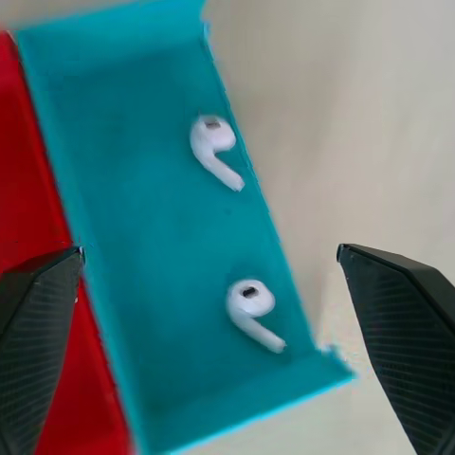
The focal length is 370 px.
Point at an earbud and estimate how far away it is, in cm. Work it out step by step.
Location: (251, 300)
Opposite edges: (244, 279), (260, 344)
Span in the image = sqrt((260 - 244)**2 + (344 - 279)**2) = 67 px
Real span ~ 3.1 cm
Depth = focal length * real span / span in the image = 370 * 3.1 / 67 = 17.1 cm
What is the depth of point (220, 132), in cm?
19.2
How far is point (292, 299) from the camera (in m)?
0.187
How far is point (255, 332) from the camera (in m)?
0.177
